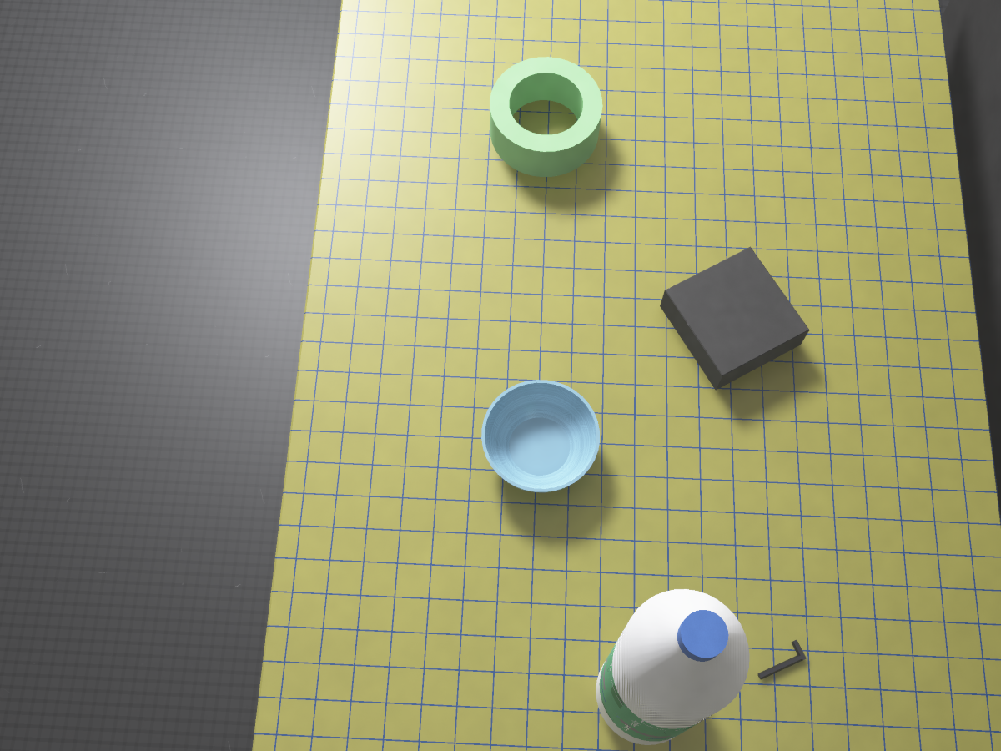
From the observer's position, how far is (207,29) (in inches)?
80.93

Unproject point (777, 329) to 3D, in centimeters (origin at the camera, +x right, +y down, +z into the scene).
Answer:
(26.5, -4.4, 110.8)

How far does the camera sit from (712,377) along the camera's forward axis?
1.115 meters

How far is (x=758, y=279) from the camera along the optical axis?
1.128m

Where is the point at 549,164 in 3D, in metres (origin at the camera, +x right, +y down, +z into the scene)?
(0.050, -0.216, 1.192)

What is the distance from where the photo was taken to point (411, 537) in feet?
3.511

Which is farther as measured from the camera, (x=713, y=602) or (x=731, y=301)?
(x=731, y=301)

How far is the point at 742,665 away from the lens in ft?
2.588

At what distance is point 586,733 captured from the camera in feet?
3.301

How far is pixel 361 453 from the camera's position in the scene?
110.0cm

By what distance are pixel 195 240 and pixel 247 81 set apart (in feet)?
1.043

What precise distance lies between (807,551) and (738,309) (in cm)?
23.7

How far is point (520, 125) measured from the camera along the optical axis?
1.181 m

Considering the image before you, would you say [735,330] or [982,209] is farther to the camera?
[982,209]

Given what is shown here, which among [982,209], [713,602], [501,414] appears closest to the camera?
[713,602]

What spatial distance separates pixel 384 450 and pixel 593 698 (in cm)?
29.8

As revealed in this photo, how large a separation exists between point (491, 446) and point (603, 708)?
0.838ft
